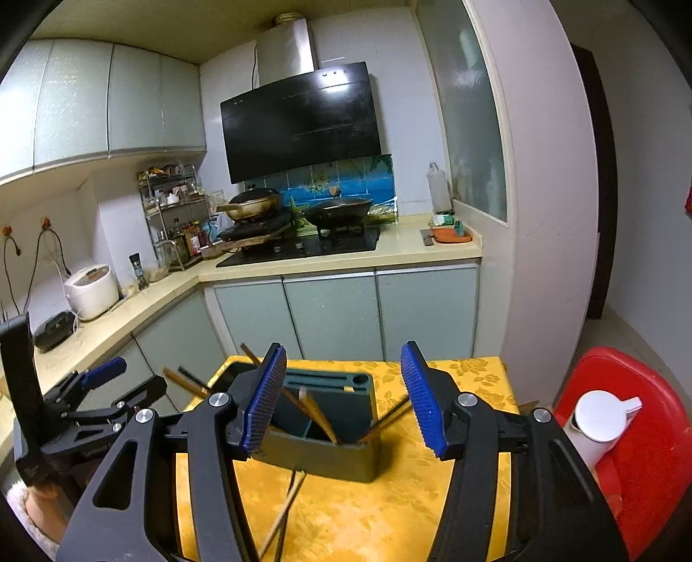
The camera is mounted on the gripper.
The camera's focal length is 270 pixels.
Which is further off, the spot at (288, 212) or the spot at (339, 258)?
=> The spot at (288, 212) is further away.
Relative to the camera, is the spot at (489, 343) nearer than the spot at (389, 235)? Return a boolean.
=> true
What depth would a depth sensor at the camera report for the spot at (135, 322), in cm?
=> Around 73.1 centimeters.
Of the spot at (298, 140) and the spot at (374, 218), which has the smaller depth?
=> Closer: the spot at (298, 140)
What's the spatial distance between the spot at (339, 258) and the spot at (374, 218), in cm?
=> I get 55.3 centimeters.
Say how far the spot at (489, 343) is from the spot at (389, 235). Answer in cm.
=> Around 63.4 centimeters, point to point.
